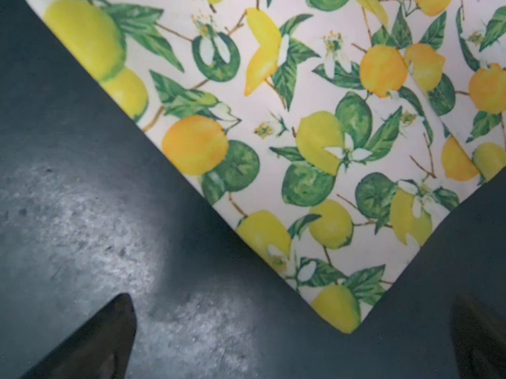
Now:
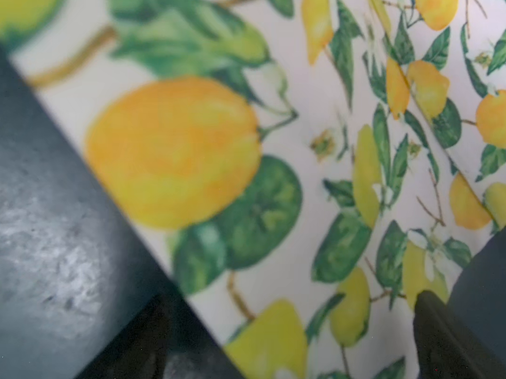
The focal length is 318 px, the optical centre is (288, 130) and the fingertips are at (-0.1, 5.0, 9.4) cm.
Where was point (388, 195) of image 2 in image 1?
[357, 154]
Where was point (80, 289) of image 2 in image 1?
[129, 242]
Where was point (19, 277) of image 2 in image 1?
[88, 232]
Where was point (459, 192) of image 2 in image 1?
[451, 151]
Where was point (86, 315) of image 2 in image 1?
[134, 261]
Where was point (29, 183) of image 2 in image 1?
[93, 165]
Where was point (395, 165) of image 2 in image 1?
[381, 132]
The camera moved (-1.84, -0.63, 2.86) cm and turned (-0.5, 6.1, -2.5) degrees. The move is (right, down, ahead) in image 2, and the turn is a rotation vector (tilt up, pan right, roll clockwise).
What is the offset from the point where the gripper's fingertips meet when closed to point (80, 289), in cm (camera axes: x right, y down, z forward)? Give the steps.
Match in image 1: (129, 242)
Lens distortion: small
With the camera's turn undone = (129, 242) rotated by (0.5, -6.1, 2.5) degrees = (80, 238)
Parallax in y = 238 - 289 = -51 px
Pixels from centre = 238 - 130 = 108 px
Depth = (focal length * move down - pixels from centre * move ahead) / parallax = (318 * (-0.63) - 108 * 2.86) / (-51) = (-200.34 - 308.88) / (-51) = -509.22 / (-51) = 10.0 cm
Right of the camera ~ -6.6 cm
Down from the camera ~ 4.7 cm
Offset = (right, down, depth) - fingertips = (-6.6, 4.7, 10.0) - (-0.1, 5.0, 9.4) = (-6.5, -0.3, 0.6) cm
Would closing now pinch that exact spot? no
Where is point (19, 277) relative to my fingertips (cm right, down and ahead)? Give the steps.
Match in image 1: (88, 232)
Lens distortion: small
With the camera's turn undone = (88, 232) rotated by (0.5, -6.1, 2.5) degrees = (33, 227)
Parallax in y = 227 - 277 = -50 px
Pixels from centre = 227 - 130 = 97 px
Depth = (focal length * move down - pixels from centre * move ahead) / parallax = (318 * (-0.63) - 97 * 2.86) / (-50) = (-200.34 - 277.42) / (-50) = -477.76 / (-50) = 9.6 cm
Right of the camera ~ -8.2 cm
Down from the camera ~ 4.1 cm
Offset = (right, down, depth) - fingertips = (-8.2, 4.1, 9.6) - (-0.1, 5.0, 9.4) = (-8.1, -0.9, 0.2) cm
Would closing now pinch that exact spot? no
